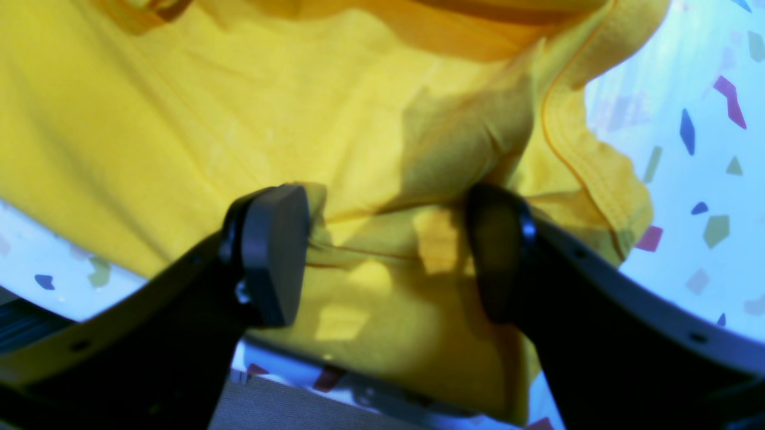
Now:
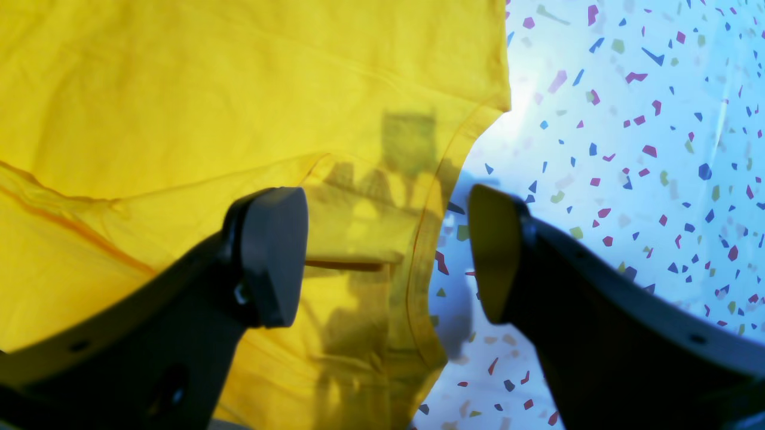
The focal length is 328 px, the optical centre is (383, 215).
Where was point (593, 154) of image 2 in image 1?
out of view
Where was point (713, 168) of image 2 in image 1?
out of view
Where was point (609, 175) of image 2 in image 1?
out of view
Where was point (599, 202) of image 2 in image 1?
out of view
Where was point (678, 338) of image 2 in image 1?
on the gripper
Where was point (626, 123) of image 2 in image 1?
out of view
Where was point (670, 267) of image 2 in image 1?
out of view
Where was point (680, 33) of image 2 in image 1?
out of view
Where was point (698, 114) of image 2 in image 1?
out of view
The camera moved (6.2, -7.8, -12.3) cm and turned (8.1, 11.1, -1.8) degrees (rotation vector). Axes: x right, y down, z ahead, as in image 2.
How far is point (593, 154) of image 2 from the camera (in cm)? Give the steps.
Match in image 1: out of view, so can't triangulate
Depth by eye: about 26.0 cm
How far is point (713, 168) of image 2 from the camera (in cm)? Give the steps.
Match in image 1: out of view, so can't triangulate
Depth by eye: about 28.0 cm
